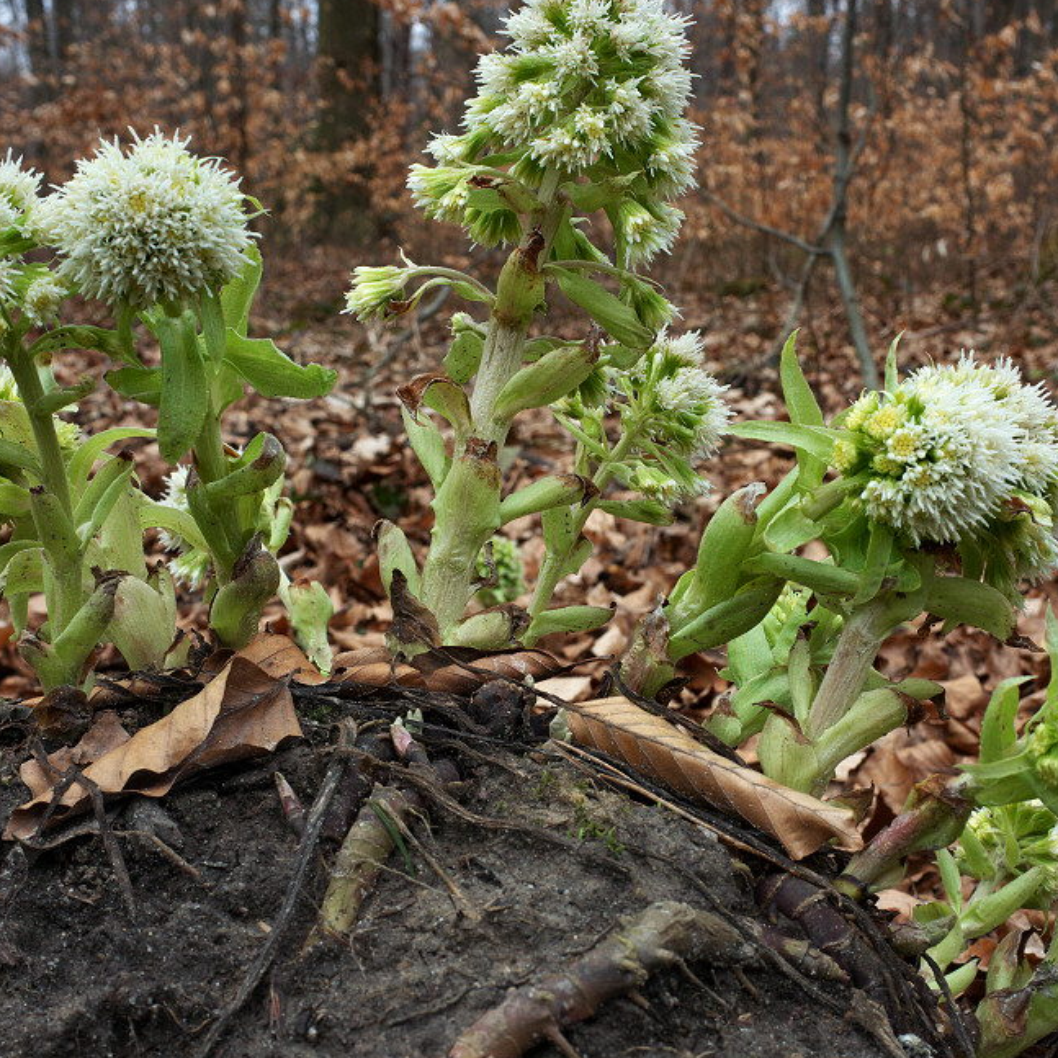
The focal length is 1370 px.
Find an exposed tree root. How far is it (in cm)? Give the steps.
Pixel: (602, 980)
Edge pixels: (448, 1053), (723, 921)
Apparent span = √((723 - 448)² + (1053 - 921)²) = 305 px
Actual span ≈ 6.5 cm
Distance = focal length × actual span / apparent span = 1370 × 6.5 / 305 = 29.2 cm
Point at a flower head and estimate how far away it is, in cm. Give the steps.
Pixel: (576, 112)
Edge pixels: (455, 221), (679, 17)
Apparent span = √((679 - 455)² + (221 - 17)²) = 303 px
Actual span ≈ 8.1 cm
Distance = focal length × actual span / apparent span = 1370 × 8.1 / 303 = 36.6 cm
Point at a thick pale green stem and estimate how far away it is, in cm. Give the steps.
Pixel: (483, 439)
Edge pixels: (443, 640), (548, 188)
Apparent span = √((548 - 443)² + (640 - 188)²) = 464 px
Actual span ≈ 13.5 cm
Distance = focal length × actual span / apparent span = 1370 × 13.5 / 464 = 39.9 cm
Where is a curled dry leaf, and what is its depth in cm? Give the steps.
Pixel: (183, 736)
Edge pixels: (7, 838), (313, 669)
Apparent span = √((313 - 7)² + (838 - 669)²) = 350 px
Actual span ≈ 8.8 cm
Distance = focal length × actual span / apparent span = 1370 × 8.8 / 350 = 34.4 cm
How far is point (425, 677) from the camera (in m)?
0.384
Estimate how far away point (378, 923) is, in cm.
30.7
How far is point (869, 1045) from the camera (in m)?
0.303
